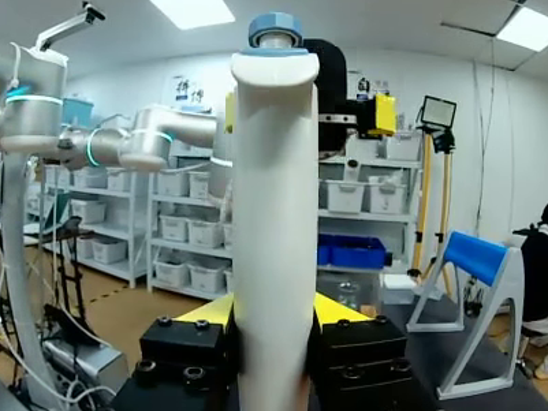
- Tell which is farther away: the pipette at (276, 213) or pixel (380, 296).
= pixel (380, 296)
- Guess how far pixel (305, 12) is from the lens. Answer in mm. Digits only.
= 2109
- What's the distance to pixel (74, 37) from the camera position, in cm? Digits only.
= 227.9
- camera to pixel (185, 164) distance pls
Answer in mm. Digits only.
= 2969
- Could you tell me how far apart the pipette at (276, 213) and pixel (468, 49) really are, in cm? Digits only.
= 322.5
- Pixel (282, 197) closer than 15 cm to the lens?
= yes
